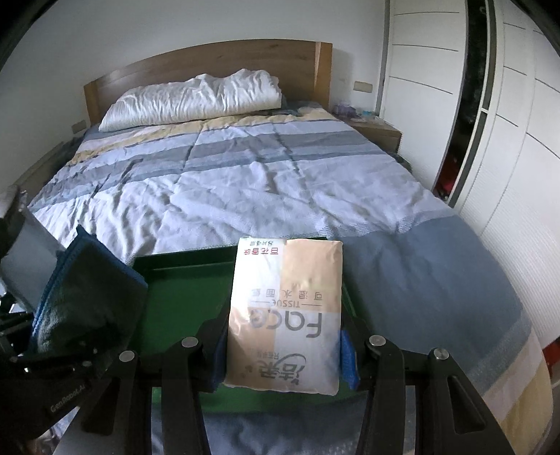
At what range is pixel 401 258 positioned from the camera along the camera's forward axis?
333 mm

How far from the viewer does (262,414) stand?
6.79 inches

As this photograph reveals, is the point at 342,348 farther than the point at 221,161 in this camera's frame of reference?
No

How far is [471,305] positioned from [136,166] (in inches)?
38.71

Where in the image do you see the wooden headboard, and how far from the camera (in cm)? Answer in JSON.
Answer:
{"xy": [207, 63], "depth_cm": 117.2}

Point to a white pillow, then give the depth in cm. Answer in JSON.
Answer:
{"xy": [196, 100], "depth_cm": 97.2}

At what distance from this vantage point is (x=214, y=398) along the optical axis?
7.21 inches

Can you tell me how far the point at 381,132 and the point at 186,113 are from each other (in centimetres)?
123.7

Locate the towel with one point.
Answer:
(88, 288)

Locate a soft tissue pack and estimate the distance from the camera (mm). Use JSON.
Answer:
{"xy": [287, 317], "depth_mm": 88}

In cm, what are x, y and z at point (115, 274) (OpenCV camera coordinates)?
(-14.2, 3.7, 15.4)

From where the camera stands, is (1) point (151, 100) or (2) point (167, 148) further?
(1) point (151, 100)

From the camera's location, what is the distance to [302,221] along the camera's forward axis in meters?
0.405

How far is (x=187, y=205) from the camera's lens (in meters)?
0.454

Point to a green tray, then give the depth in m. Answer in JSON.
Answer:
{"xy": [182, 295], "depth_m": 0.286}

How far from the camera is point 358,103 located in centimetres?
159.6

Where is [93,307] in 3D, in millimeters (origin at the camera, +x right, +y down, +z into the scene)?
(-154, 62, 129)

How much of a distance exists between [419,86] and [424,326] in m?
1.580

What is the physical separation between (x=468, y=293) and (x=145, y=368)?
0.429 metres

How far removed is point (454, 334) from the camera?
0.222m

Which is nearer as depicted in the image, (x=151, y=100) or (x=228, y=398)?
(x=228, y=398)

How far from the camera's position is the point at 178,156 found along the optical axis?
70.4cm
